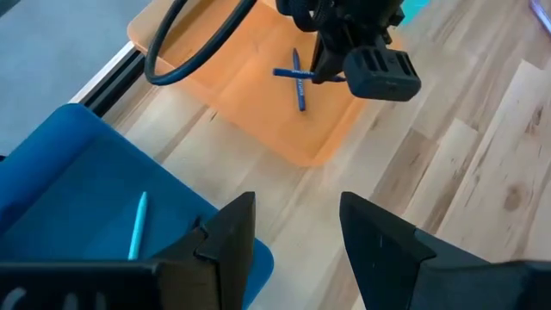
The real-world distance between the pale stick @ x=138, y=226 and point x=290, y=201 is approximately 0.169 metres.
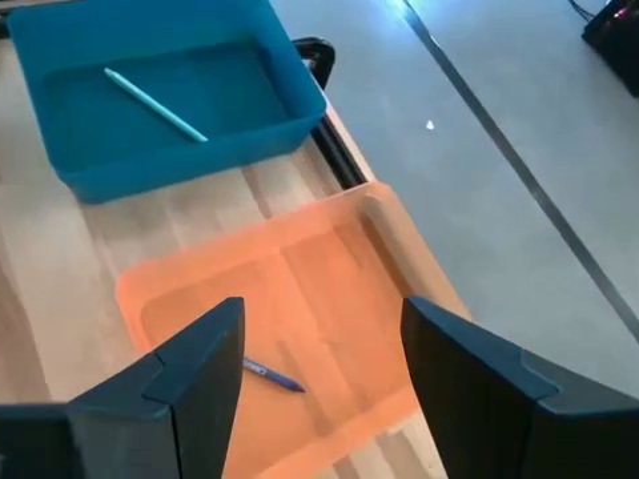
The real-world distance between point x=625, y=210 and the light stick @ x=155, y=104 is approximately 2.142 metres.
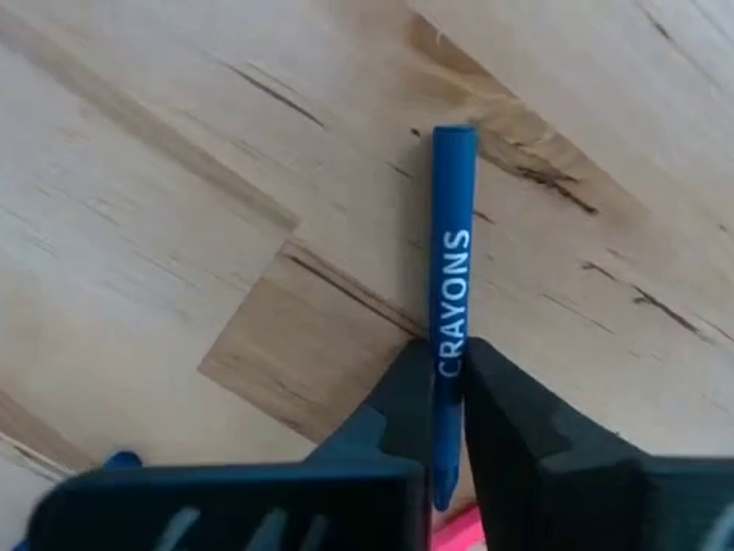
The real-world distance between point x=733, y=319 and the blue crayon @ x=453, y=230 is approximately 0.060 metres.
